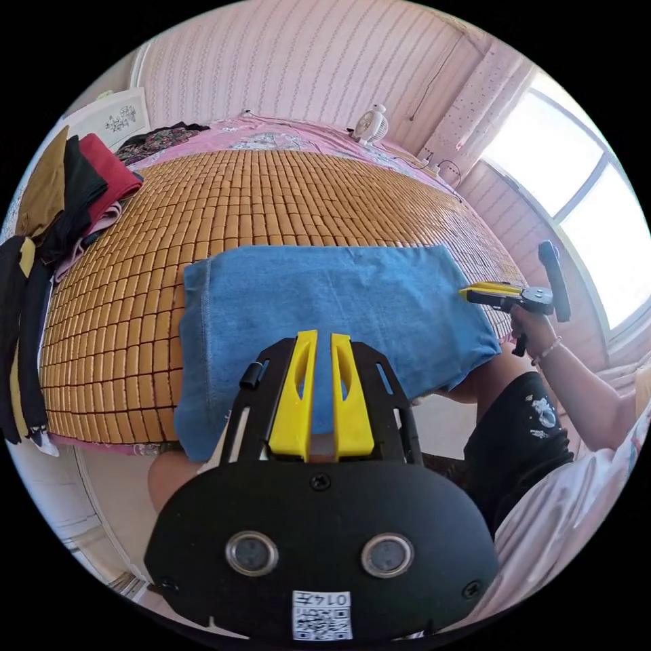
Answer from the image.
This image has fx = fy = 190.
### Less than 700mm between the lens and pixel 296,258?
yes

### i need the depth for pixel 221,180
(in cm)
Looks like 40.1cm.

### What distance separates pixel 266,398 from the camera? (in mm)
76mm from the camera.

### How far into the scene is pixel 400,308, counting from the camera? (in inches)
That's 13.5in.

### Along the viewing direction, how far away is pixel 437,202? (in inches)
It's 30.4in away.

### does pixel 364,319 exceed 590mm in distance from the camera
no

